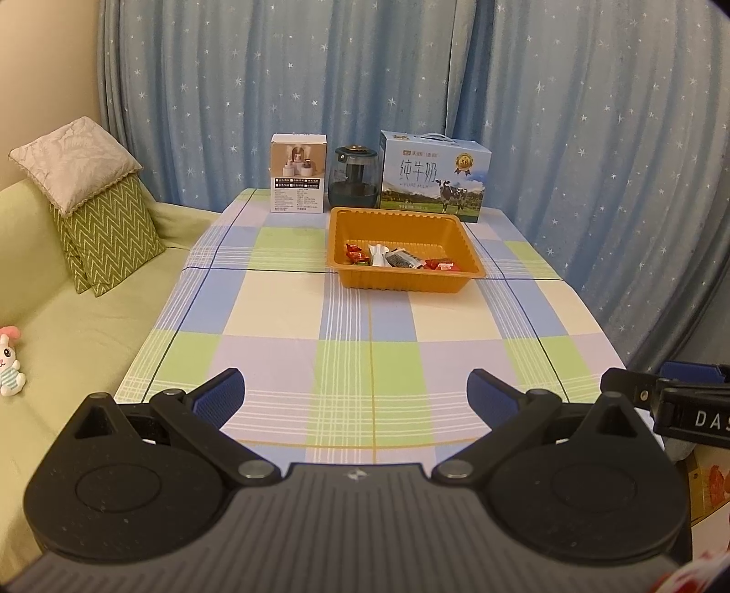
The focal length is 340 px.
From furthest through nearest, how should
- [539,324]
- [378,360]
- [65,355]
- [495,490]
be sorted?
[65,355] → [539,324] → [378,360] → [495,490]

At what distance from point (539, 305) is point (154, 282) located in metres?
1.192

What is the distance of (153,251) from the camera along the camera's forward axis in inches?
47.52

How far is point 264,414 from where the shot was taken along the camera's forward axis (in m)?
0.385

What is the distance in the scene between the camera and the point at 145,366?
0.414m

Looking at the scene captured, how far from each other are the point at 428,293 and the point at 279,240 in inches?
13.19

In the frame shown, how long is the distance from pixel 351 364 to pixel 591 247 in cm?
108.1

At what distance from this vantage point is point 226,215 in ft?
2.651

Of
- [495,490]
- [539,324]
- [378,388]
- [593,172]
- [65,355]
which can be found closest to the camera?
[495,490]

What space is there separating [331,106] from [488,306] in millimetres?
819

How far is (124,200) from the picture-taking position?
1064 mm

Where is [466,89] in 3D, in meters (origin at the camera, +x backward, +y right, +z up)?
(-0.889, 0.342, 0.616)

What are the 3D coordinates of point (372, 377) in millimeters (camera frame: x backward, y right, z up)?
(-448, 22, -120)

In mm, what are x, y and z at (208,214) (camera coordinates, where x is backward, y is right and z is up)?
(-1251, -589, 293)

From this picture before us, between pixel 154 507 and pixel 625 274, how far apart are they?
147.1 centimetres

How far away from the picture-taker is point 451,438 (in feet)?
1.222

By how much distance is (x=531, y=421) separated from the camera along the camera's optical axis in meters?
0.074

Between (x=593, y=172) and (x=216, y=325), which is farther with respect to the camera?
(x=593, y=172)

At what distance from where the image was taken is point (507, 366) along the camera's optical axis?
472 millimetres

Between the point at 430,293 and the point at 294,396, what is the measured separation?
31.7 centimetres

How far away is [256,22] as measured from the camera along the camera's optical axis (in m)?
0.868

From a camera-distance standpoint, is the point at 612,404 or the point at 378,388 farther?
the point at 378,388
